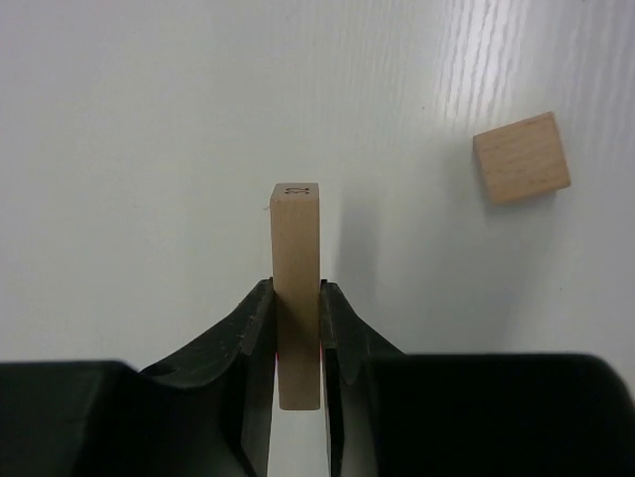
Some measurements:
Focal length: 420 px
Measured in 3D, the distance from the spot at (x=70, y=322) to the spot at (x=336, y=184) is 0.241 m.
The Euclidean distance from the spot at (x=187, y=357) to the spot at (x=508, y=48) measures 0.183 m.
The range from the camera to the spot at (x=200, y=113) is 0.243 m.
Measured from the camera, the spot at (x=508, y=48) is 0.183 m away.
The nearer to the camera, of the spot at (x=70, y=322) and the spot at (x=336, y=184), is the spot at (x=336, y=184).
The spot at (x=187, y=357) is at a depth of 0.081 m.
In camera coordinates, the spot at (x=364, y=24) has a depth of 0.202 m.
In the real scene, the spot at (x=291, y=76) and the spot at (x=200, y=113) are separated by 0.060 m, point to point.
